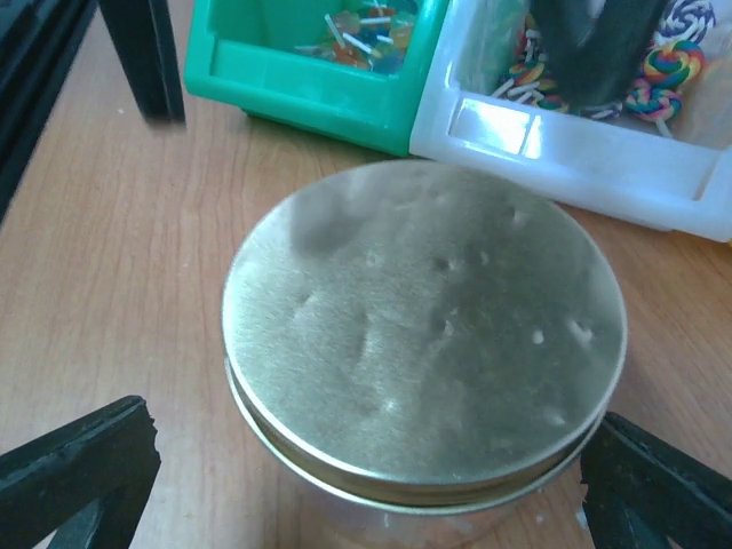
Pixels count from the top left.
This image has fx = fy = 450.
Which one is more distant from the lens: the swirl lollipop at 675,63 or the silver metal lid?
The swirl lollipop
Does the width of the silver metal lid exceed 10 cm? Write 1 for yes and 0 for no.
0
